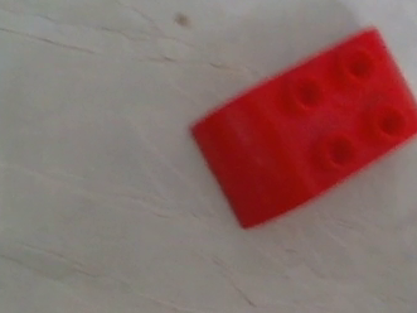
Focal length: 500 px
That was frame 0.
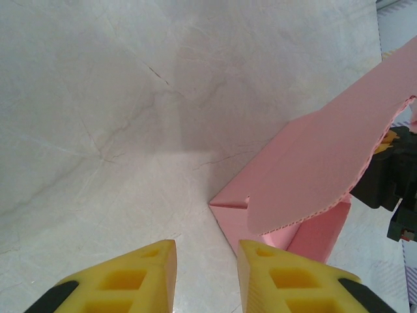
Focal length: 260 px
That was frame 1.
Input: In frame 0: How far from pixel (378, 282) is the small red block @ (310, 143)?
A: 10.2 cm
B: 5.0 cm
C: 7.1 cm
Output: B
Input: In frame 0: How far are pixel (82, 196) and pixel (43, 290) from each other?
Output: 2.5 cm
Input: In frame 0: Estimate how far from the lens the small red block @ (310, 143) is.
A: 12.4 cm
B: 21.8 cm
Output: A
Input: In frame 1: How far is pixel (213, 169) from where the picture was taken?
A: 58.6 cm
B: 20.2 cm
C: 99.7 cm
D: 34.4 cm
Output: B
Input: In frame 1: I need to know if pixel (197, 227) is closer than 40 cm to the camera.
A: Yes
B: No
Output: A
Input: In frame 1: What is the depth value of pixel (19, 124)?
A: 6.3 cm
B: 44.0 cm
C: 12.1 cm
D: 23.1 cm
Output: C
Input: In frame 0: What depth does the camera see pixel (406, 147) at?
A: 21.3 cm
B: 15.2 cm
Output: B
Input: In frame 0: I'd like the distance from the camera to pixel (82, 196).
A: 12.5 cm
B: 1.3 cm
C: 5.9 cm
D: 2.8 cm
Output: A
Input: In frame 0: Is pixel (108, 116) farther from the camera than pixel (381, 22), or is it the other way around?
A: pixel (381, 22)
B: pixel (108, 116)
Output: A
